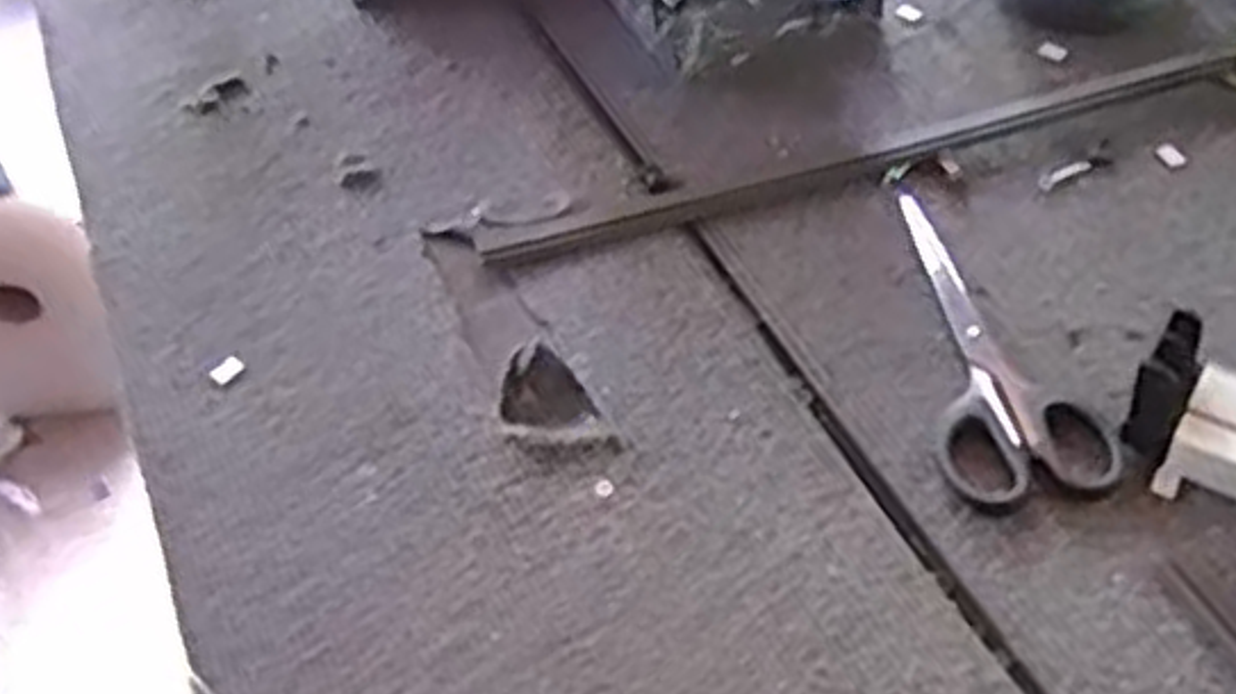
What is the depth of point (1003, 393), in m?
0.567
